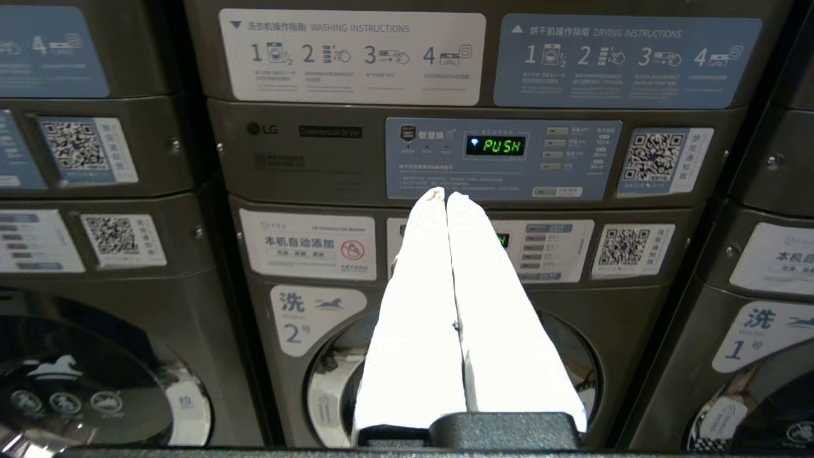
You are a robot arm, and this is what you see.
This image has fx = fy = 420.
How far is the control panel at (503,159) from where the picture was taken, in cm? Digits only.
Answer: 50.4
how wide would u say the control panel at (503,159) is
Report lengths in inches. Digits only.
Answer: 4.0
